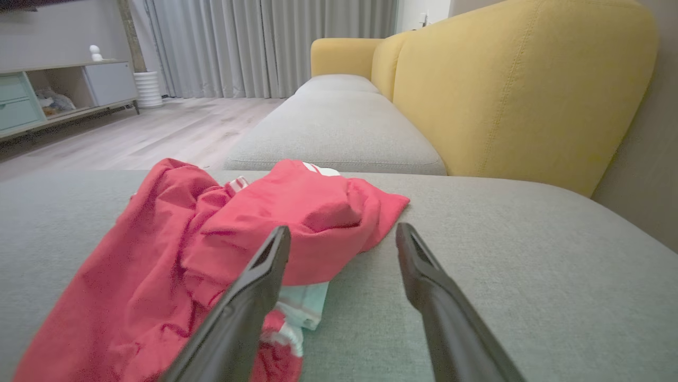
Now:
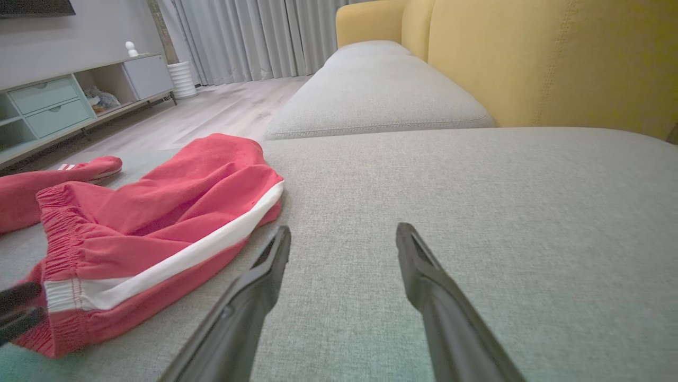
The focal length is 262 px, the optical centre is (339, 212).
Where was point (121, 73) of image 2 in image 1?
[81, 76]
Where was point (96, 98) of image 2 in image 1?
[49, 100]
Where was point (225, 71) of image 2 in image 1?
[196, 85]
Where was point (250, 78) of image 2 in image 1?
[221, 95]
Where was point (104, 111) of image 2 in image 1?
[56, 114]
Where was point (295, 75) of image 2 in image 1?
[268, 97]
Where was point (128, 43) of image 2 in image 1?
[93, 47]
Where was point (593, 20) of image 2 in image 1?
[530, 87]
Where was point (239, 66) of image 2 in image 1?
[210, 82]
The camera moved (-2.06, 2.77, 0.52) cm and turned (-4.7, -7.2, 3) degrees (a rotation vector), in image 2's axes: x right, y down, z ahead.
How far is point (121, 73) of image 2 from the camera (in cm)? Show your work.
Same point in image 1: (81, 76)
Lens distortion: too large to triangulate
Depth by eye ≈ 211.0 cm
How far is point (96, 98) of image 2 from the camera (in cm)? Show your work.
Same point in image 1: (49, 100)
Lens distortion: too large to triangulate
Depth by eye ≈ 201.3 cm
